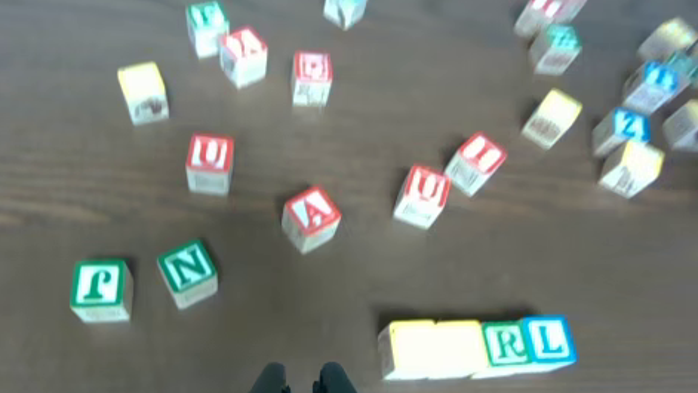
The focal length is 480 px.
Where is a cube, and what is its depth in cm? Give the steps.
Pixel: (102, 286)
Edges: (101, 260), (101, 321)
Size in pixels = 321 - 260 = 61 px
Actual size ≈ 3.8 cm
Depth = focal length * actual size / size in pixels = 480 * 3.8 / 61 = 29.9 cm
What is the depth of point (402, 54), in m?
0.456
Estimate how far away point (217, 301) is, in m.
0.324
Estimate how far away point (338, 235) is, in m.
0.358
